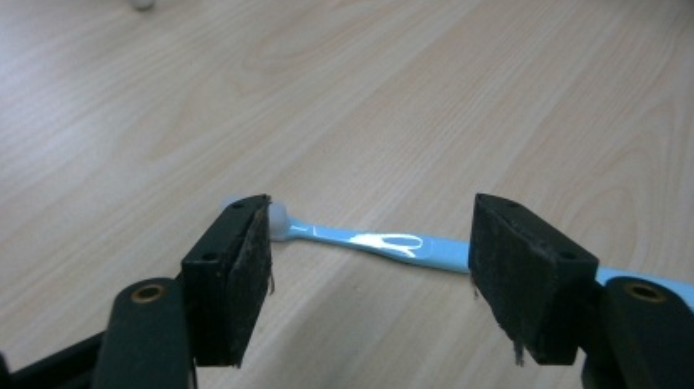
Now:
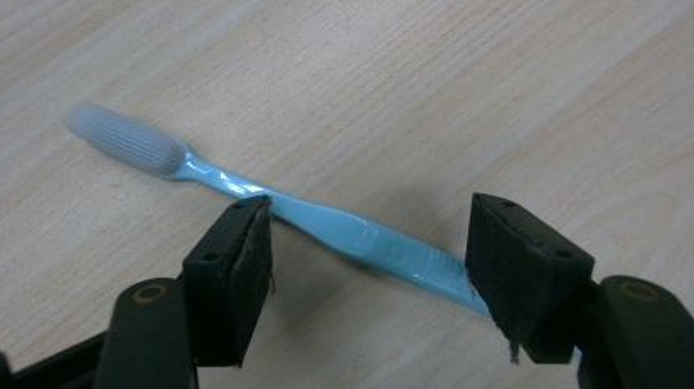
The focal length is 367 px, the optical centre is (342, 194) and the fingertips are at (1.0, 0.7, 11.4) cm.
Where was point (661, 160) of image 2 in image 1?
[600, 168]
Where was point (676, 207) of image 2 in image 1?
[631, 193]
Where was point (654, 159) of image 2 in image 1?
[595, 168]
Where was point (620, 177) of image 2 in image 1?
[580, 183]
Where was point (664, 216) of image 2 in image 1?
[628, 201]
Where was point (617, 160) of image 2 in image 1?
[572, 174]
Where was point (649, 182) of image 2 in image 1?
[601, 182]
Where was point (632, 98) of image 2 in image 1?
[559, 140]
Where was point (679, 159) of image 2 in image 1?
[611, 165]
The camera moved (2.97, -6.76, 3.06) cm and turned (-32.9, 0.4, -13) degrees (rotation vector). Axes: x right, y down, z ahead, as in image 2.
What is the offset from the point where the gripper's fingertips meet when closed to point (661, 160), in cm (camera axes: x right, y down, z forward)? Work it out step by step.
Same point in image 1: (600, 168)
Lens distortion: small
Without the rotation = (600, 168) rotated by (32.9, -0.4, 13) degrees = (668, 1)
Parallax in y = 1 − 160 = -159 px
Pixels from centre = 1 − 194 = -193 px
Depth = (focal length × move down − pixels from centre × move ahead) / parallax = (367 × (-6.76) − (-193) × 3.06) / (-159) = (-2480.92 − (-590.58)) / (-159) = -1890.34 / (-159) = 11.9 cm
Right of the camera ≈ 10.5 cm
Down from the camera ≈ -1.1 cm
Offset = (right, down, depth) − fingertips = (10.5, -1.1, 11.9) − (1.0, 0.7, 11.4) = (9.5, -1.8, 0.5) cm
Between the fingers? no
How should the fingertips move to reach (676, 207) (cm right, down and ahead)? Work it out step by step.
Same point in image 1: (631, 193)
Lens distortion: small
Without the rotation = (631, 193) rotated by (32.9, -0.4, 13) degrees = (681, 40)
Parallax in y = 40 − 207 = -167 px
Pixels from centre = 40 − 194 = -154 px
Depth = (focal length × move down − pixels from centre × move ahead) / parallax = (367 × (-6.76) − (-154) × 3.06) / (-167) = (-2480.92 − (-471.24)) / (-167) = -2009.68 / (-167) = 12.0 cm
Right of the camera = (x − centre x) × depth / focal length = (676 − 342) × 12.0 / 367 = 10.9 cm
Down from the camera = (y − centre y) × depth / focal length = (207 − 194) × 12.0 / 367 = 0.4 cm
Offset = (right, down, depth) − fingertips = (10.9, 0.4, 12.0) − (1.0, 0.7, 11.4) = (9.9, -0.3, 0.6) cm
Between the fingers? no
